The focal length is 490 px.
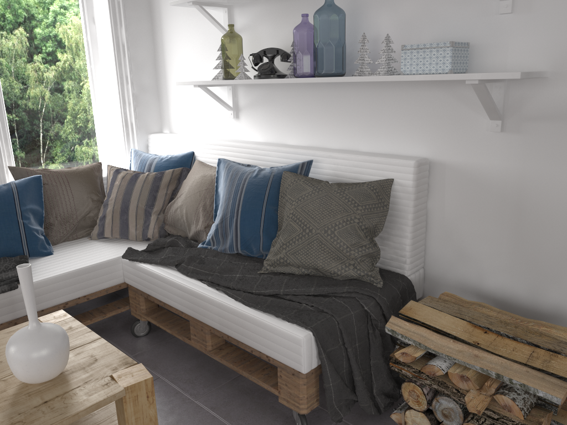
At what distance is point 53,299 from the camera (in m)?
2.21

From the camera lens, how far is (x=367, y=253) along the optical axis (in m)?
1.90

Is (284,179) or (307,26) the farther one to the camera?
(307,26)

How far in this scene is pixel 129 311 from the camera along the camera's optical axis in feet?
9.13

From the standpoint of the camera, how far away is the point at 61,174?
272cm

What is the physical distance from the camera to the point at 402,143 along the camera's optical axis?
6.95 feet

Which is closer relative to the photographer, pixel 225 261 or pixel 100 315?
pixel 225 261

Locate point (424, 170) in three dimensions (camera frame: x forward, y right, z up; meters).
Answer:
(2.01, 0.58, 0.17)

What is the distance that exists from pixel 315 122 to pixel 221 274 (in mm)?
892

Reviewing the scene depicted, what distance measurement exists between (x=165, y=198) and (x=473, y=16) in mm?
1720

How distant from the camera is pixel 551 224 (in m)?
1.77

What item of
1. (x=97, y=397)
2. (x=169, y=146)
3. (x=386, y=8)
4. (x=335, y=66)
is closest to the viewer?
(x=97, y=397)

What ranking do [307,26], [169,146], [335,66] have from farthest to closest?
[307,26] > [335,66] > [169,146]

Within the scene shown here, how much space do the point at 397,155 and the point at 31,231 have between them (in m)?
1.79

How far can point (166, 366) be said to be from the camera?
224 cm

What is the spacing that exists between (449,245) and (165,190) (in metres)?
1.51

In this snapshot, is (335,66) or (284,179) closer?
(284,179)

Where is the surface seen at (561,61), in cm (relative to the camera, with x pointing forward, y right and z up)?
(164, 93, 50)

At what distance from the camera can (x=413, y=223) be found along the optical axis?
2021mm

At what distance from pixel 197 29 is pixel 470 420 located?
2470 mm

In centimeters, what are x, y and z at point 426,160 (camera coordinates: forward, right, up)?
(201, 59, 21)

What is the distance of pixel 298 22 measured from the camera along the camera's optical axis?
93.5 inches

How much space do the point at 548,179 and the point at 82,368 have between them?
64.8 inches
